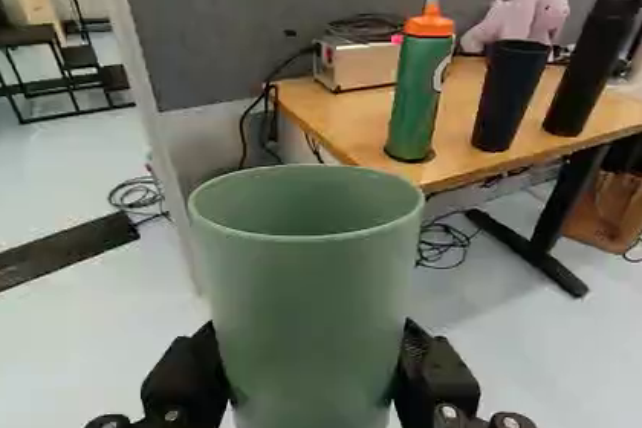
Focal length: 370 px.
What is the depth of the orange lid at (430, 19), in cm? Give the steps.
True size ≈ 6.0 cm
Edges: (407, 19), (451, 19)
Size in the image = 451 - 407 = 44 px
Depth = focal length × true size / size in the image = 370 × 6.0 / 44 = 50.5 cm
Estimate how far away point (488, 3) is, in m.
1.133
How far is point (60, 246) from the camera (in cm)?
146.9
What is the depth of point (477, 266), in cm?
139.2
